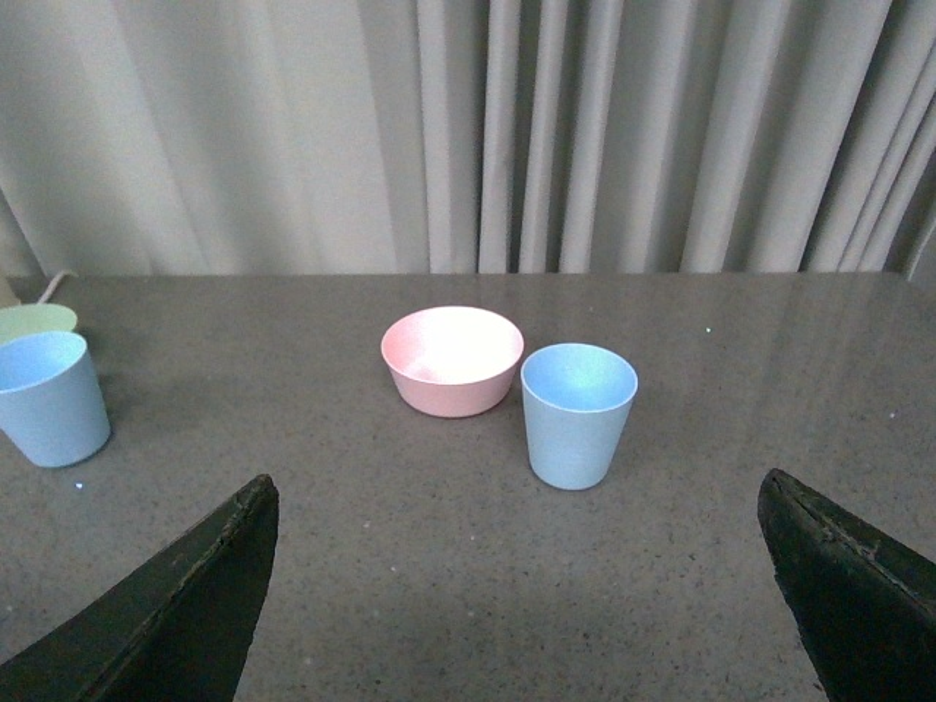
[request] How far forward until the jaws are level with the pink bowl @ (x=454, y=357), in metres? Just the number.
[reply] 0.397
[request] Sideways move to line up with the pink bowl @ (x=454, y=357), please. Answer in metres.
[reply] left 0.023
